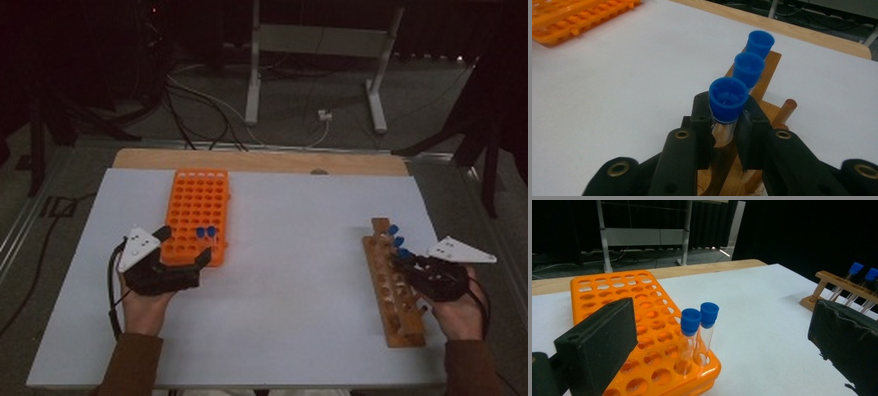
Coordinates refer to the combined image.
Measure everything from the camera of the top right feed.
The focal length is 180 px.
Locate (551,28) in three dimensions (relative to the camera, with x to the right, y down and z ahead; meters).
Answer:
(-0.256, -0.114, 0.294)

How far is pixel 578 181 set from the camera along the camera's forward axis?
169 millimetres

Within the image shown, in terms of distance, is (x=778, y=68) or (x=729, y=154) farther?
(x=778, y=68)

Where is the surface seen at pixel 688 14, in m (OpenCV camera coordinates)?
(-0.037, -0.186, 0.395)

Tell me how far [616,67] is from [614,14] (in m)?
0.172

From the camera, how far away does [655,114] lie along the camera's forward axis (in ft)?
0.725

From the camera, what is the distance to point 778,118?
15.7 cm

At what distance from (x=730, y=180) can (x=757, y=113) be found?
0.105 m

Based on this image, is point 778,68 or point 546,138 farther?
point 778,68

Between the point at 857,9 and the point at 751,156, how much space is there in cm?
171.5

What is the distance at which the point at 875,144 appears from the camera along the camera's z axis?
0.658ft

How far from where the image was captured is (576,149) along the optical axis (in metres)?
0.190

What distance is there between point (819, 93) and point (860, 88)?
0.066 meters

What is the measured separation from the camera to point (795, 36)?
384 millimetres

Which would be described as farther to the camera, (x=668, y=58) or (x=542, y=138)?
(x=668, y=58)

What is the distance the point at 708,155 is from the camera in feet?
0.266

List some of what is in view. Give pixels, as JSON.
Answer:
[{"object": "clear blue-capped tube", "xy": [728, 100]}]

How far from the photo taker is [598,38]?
0.325m
